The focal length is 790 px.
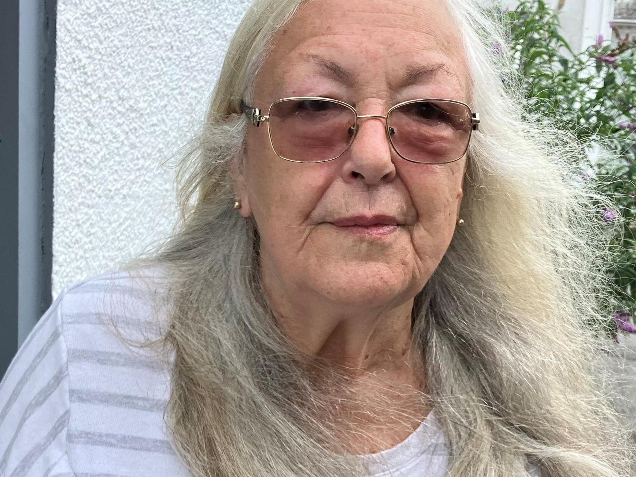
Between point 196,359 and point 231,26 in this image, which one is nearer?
point 196,359

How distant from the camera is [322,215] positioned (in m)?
1.24

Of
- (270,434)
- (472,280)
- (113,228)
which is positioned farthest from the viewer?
(113,228)

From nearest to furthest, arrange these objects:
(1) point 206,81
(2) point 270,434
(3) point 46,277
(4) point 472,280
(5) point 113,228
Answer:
(2) point 270,434 → (4) point 472,280 → (3) point 46,277 → (5) point 113,228 → (1) point 206,81

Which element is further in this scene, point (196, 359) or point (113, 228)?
point (113, 228)

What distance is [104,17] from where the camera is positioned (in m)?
2.23

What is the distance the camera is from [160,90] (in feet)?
8.74

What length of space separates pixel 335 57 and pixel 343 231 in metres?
0.27

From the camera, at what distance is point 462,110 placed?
4.33 feet

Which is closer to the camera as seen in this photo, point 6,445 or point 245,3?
point 6,445

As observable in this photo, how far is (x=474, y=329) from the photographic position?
61.5 inches

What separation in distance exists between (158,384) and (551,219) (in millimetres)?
883

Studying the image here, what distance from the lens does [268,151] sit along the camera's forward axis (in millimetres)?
1307

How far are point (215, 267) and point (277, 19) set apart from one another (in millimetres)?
467

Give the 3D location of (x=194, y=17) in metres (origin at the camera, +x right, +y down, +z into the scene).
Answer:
(-0.44, -0.78, 2.83)

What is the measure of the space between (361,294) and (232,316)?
283 mm

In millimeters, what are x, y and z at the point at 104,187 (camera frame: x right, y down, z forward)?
(-616, -146, 2325)

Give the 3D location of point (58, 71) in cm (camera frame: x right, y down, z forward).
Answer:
(-63, -41, 197)

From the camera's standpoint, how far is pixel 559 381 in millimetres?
1553

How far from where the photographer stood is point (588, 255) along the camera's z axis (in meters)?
1.81

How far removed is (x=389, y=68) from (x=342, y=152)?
0.50 ft

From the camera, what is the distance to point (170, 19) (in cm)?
267

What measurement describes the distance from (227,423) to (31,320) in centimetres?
89
